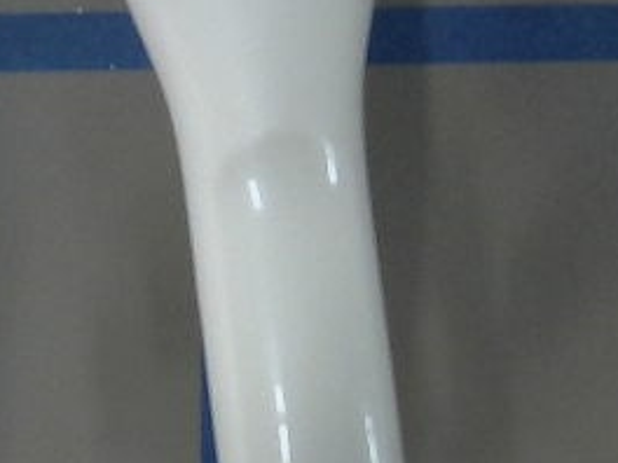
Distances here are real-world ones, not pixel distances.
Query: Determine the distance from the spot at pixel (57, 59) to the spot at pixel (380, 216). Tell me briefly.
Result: About 64 millimetres.
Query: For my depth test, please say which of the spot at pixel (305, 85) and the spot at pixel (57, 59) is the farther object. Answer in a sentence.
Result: The spot at pixel (57, 59) lies farther out.
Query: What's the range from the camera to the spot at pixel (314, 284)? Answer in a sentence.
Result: It's about 139 millimetres away.
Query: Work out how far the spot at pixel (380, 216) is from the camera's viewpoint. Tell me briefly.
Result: 199 millimetres.
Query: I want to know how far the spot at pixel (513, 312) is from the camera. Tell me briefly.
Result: Depth: 210 millimetres.
